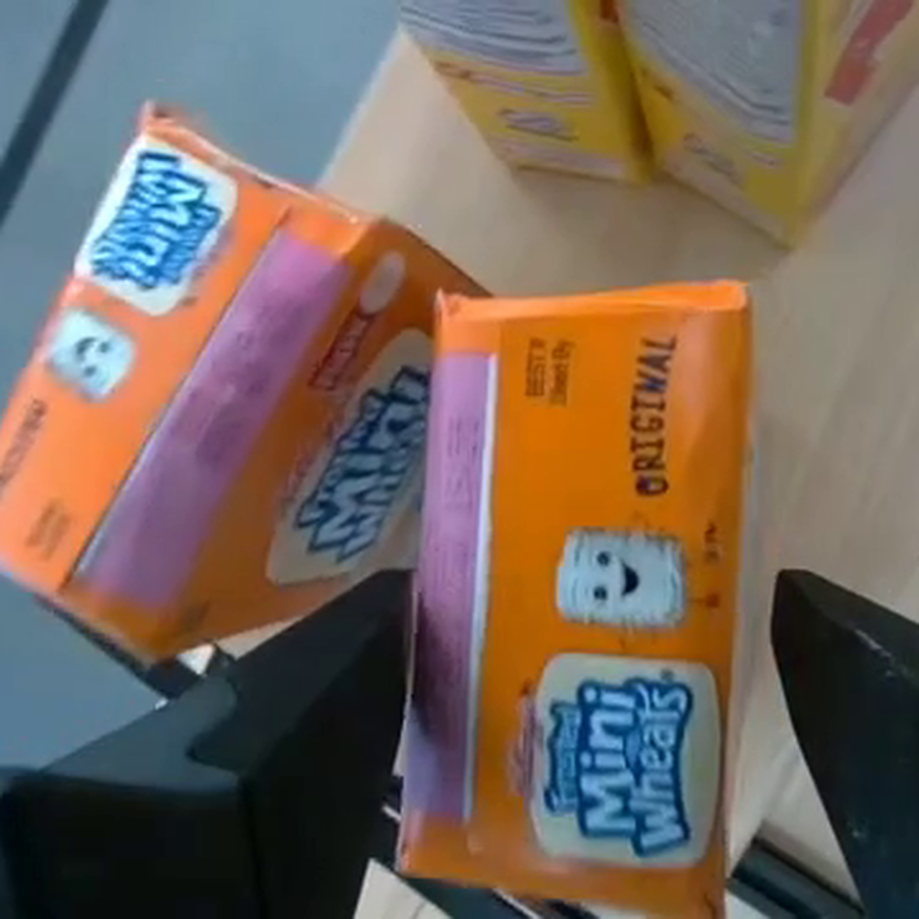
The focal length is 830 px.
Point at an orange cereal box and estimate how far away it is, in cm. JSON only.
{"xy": [588, 437], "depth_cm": 9.2}
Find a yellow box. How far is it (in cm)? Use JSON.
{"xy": [527, 54], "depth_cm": 15.6}
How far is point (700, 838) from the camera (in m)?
0.087
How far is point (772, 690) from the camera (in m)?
0.208
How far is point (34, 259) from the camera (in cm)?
158.1
